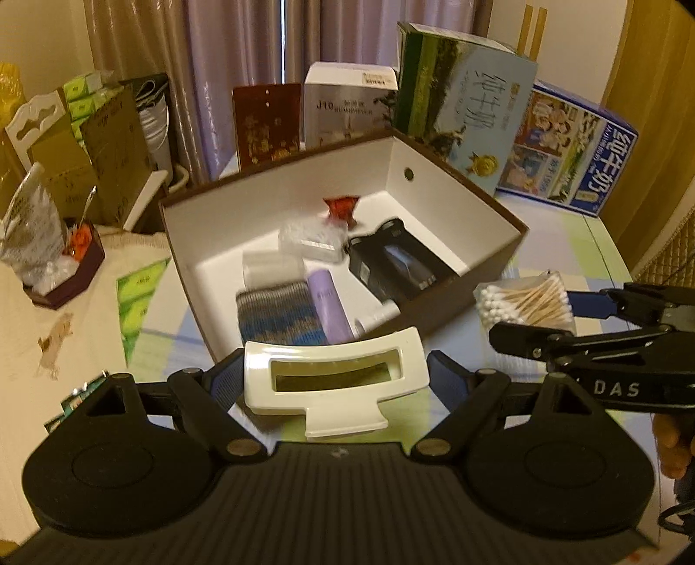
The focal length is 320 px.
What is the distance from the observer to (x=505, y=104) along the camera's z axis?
38.8cm

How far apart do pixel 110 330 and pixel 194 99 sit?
3.670 ft

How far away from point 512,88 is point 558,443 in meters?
0.487

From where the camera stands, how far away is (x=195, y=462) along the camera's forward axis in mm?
52

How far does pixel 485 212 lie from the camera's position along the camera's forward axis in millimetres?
364

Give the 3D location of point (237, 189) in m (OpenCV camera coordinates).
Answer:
(-0.122, -0.104, 0.366)

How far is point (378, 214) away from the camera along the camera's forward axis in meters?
0.491

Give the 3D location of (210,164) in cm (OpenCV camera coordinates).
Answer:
(-66.1, -57.2, 149.6)

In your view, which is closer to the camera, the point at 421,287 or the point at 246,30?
the point at 421,287

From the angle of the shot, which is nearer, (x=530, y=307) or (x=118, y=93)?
(x=530, y=307)

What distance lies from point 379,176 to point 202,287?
311 millimetres

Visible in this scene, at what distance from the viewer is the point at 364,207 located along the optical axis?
1.636 ft

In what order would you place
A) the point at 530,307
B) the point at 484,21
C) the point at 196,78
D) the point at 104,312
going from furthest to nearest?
the point at 196,78 → the point at 484,21 → the point at 104,312 → the point at 530,307

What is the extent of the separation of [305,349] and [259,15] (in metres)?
1.389

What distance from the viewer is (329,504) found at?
45mm

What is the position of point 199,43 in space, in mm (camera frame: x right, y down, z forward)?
(-599, -996, 1022)

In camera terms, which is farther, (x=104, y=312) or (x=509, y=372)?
(x=104, y=312)

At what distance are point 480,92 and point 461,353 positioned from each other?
0.360 m

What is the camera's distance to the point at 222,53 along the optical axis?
109.7 cm

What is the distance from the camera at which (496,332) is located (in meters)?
0.168

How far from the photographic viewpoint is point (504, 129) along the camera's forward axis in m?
0.422

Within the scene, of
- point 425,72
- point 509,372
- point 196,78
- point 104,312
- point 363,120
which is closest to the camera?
point 509,372

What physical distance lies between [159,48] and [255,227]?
1330 mm
